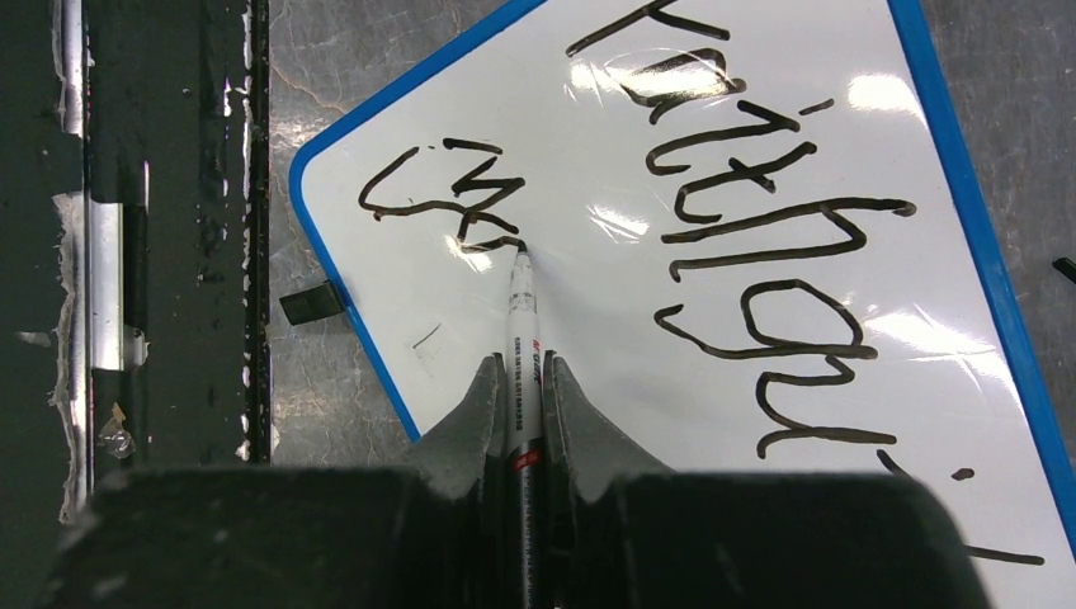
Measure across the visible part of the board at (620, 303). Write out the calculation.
Real span ≈ 22.1 cm
Edges: (345, 303), (1014, 303)
Span in the image = 1014 − 345 = 669 px
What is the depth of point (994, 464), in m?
0.156
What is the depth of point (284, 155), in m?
0.243
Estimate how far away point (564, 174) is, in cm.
17.7
